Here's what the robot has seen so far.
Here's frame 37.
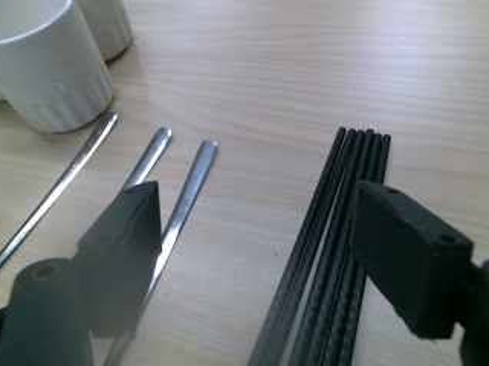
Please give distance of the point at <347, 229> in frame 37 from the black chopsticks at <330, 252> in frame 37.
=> Approx. 1.5 centimetres
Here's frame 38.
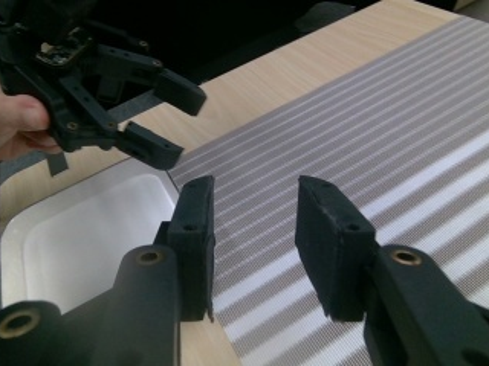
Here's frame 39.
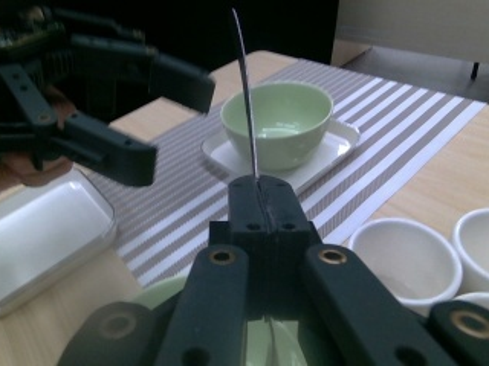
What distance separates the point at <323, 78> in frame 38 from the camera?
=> Approx. 39.5 centimetres
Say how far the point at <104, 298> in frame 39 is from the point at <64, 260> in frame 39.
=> Approx. 5.2 centimetres
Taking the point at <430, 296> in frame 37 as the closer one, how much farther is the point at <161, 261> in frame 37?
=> Approx. 8.9 centimetres
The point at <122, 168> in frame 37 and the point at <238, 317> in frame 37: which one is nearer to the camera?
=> The point at <238, 317> in frame 37
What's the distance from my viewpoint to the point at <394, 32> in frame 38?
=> Approx. 43.7 centimetres
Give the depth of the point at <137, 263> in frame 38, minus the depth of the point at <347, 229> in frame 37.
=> -9.4 centimetres
